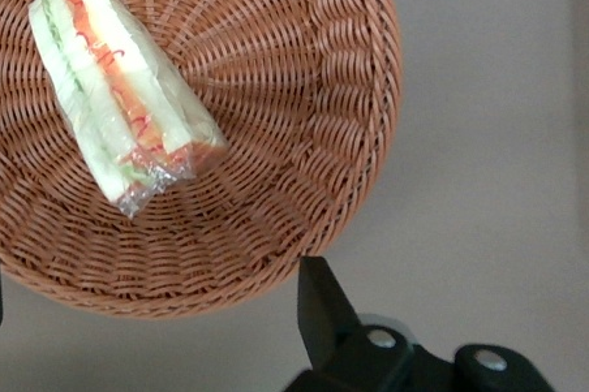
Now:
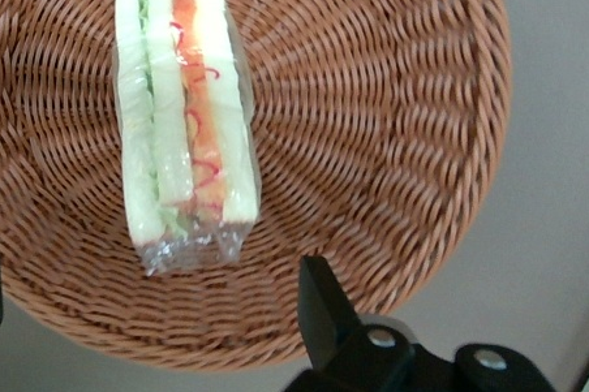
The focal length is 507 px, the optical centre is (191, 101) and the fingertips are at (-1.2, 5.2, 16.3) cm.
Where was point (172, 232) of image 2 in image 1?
[134, 181]
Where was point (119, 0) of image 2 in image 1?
[37, 33]
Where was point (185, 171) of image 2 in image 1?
[119, 130]
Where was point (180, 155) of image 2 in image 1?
[111, 119]
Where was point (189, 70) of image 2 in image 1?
[103, 61]
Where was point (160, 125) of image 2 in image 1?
[95, 109]
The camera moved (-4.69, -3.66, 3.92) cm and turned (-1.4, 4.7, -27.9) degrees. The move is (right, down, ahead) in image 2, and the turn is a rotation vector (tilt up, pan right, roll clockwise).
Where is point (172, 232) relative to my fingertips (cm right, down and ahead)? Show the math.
In image 1: (134, 181)
Lens distortion: small
Without the rotation = (134, 181) rotated by (1.4, -4.7, 27.9) degrees = (65, 124)
Shift in y = 124 − 232 = -108 px
Pixels from centre = 124 − 101 = 23 px
Depth = (focal length × move down − pixels from centre × move ahead) ÷ shift = (507 × (-3.66) − 23 × 3.92) ÷ (-108) = (-1855.62 − 90.16) ÷ (-108) = -1945.78 ÷ (-108) = 18.0 cm
Right of the camera = (x − centre x) × depth ÷ focal length = (172 − 191) × 18.0 ÷ 507 = -0.7 cm
Down from the camera = (y − centre y) × depth ÷ focal length = (232 − 101) × 18.0 ÷ 507 = 4.7 cm
Offset = (right, down, depth) − fingertips = (-0.7, 4.7, 18.0) − (-1.2, 5.2, 16.3) = (0.5, -0.5, 1.7) cm
Would the fingertips close on that exact spot? no
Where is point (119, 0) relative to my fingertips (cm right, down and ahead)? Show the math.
In image 1: (37, 33)
Lens distortion: small
Without the rotation = (37, 33) rotated by (1.4, -4.7, 27.9) degrees = (46, -57)
Shift in x = 46 − 119 = -73 px
Pixels from centre = 46 − 191 = -145 px
Depth = (focal length × move right − pixels from centre × move ahead) ÷ shift = (507 × (-4.69) − (-145) × 3.92) ÷ (-73) = (-2377.83 − (-568.4)) ÷ (-73) = -1809.43 ÷ (-73) = 24.8 cm
Right of the camera = (x − centre x) × depth ÷ focal length = (119 − 191) × 24.8 ÷ 507 = -3.5 cm
Down from the camera = (y − centre y) × depth ÷ focal length = (0 − 101) × 24.8 ÷ 507 = -4.9 cm
Offset = (right, down, depth) − fingertips = (-3.5, -4.9, 24.8) − (-1.2, 5.2, 16.3) = (-2.3, -10.1, 8.5) cm
Would the fingertips close on that exact spot? no
